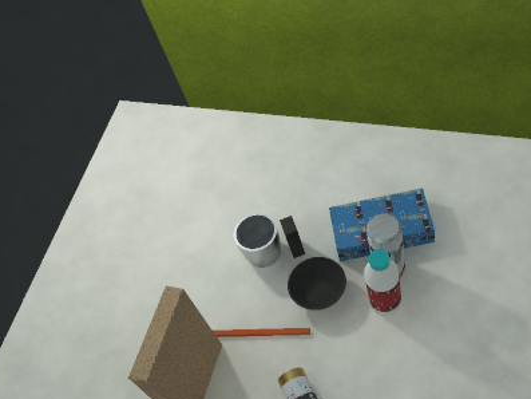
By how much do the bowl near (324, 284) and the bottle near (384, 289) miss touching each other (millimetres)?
36
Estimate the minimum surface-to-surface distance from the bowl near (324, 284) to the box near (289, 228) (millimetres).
31
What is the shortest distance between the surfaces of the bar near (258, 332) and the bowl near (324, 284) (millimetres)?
30
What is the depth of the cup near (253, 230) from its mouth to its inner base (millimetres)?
64
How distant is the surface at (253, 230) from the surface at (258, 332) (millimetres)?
183
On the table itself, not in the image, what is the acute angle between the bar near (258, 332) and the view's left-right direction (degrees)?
5
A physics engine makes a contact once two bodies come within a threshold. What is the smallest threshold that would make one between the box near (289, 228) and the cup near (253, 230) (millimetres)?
8
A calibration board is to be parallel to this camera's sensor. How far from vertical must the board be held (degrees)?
54
